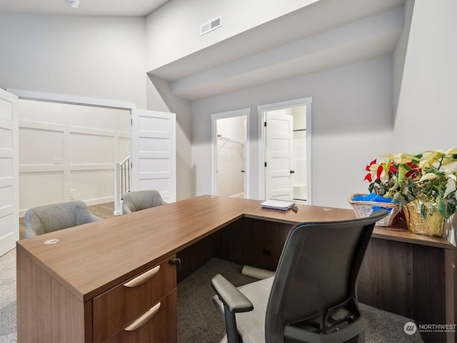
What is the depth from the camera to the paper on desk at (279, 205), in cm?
200.8
